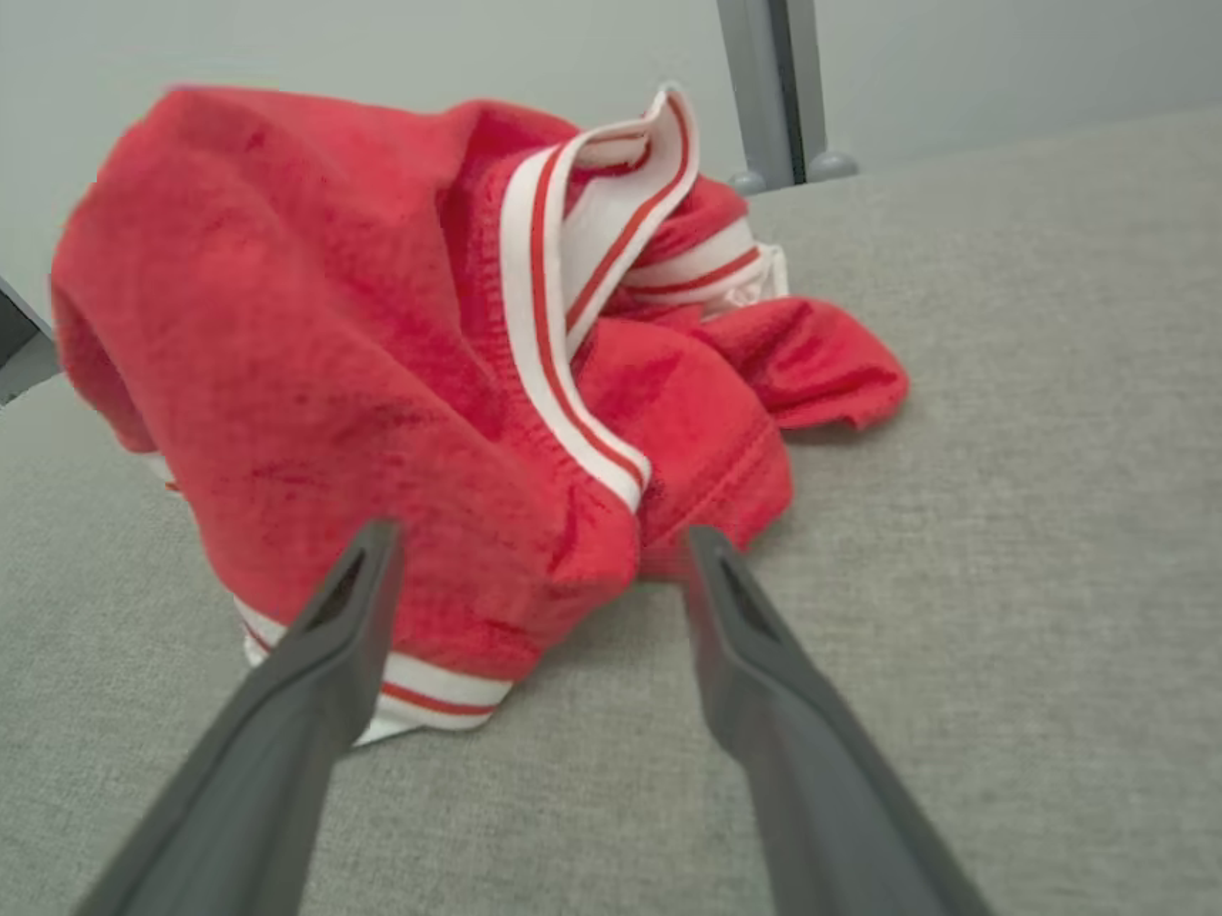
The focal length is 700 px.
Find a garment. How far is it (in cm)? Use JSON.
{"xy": [380, 371], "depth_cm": 13.0}
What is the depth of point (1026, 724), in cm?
13.1
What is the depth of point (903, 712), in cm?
14.1
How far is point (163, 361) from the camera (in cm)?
12.1
